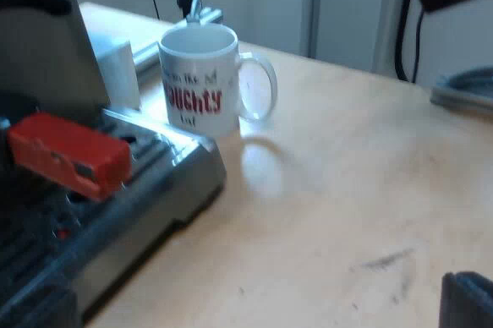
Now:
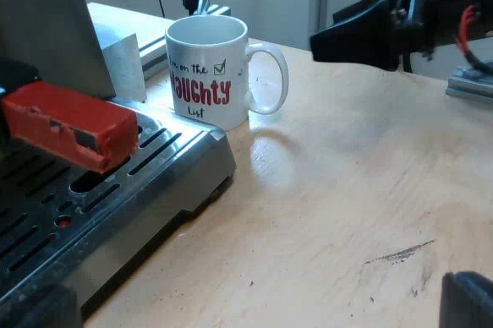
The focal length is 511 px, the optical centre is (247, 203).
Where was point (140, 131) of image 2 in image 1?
[134, 142]
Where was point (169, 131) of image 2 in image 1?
[162, 142]
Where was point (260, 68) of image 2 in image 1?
[251, 75]
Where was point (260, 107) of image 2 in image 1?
[251, 114]
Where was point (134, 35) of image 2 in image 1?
[127, 43]
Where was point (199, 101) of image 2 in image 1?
[191, 109]
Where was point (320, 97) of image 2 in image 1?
[308, 105]
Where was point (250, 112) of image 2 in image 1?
[241, 118]
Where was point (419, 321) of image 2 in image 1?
[400, 326]
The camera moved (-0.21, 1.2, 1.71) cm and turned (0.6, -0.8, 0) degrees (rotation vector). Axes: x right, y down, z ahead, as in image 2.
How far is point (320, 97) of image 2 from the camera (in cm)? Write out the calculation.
Same point in image 1: (308, 105)
Lens distortion: small
Corrected for the turn = (308, 105) rotated by (-0.6, 0.8, 0) degrees = (315, 110)
Disparity in y = 110 - 97 = 13 px
Pixels from centre = 110 - 203 = -93 px
Depth = (focal length * move down - pixels from centre * move ahead) / disparity = (511 * 1.2 - (-93) * 1.71) / 13 = (613.2 - (-159.03)) / 13 = 772.23 / 13 = 59.4 cm
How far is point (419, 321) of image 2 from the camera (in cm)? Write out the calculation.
Same point in image 1: (400, 326)
Lens distortion: small
Corrected for the turn = (400, 326) rotated by (-0.6, 0.8, 0) degrees = (408, 332)
Disparity in x = 408 - 419 = -11 px
Pixels from centre = 408 - 247 = 161 px
Depth = (focal length * move right - pixels from centre * move ahead) / disparity = (511 * (-0.21) - 161 * 1.71) / (-11) = (-107.31 - 275.31) / (-11) = -382.62 / (-11) = 34.8 cm
